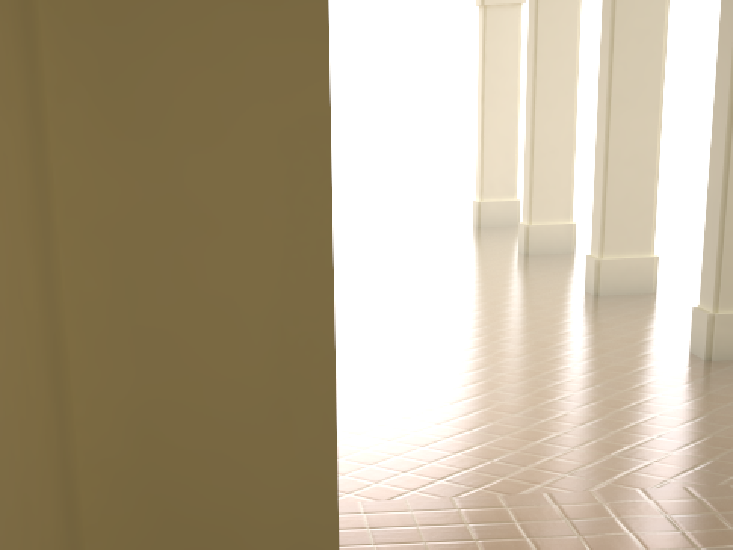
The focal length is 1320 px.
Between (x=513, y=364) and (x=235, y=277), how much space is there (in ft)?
34.3

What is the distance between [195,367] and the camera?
2.24 metres

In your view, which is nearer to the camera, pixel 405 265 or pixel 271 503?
pixel 271 503

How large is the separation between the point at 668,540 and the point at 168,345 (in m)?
6.00

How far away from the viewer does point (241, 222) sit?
7.29 feet

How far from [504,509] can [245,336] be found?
6269mm

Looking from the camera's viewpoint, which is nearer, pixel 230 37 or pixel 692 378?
pixel 230 37

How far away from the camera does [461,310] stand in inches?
612

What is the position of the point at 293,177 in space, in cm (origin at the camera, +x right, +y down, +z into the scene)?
(-12, -15, 222)

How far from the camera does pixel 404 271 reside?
61.8 feet

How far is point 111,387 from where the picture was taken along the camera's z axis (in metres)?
2.23

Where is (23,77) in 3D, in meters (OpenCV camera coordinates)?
(-0.48, -0.28, 1.92)

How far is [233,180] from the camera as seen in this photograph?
7.25ft

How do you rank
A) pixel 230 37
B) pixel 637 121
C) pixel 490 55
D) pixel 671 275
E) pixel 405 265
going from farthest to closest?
pixel 490 55
pixel 405 265
pixel 671 275
pixel 637 121
pixel 230 37

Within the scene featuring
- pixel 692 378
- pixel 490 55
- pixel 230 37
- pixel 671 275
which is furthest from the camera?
pixel 490 55

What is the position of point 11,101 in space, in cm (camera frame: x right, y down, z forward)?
(-47, -23, 179)

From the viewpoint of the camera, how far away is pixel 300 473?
229cm

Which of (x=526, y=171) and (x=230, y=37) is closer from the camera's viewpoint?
(x=230, y=37)

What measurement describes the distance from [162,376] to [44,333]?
0.33 m

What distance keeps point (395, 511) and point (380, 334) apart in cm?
600

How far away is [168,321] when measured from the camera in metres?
2.23

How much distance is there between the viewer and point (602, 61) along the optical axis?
16.2 m

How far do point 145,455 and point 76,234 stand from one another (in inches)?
15.4
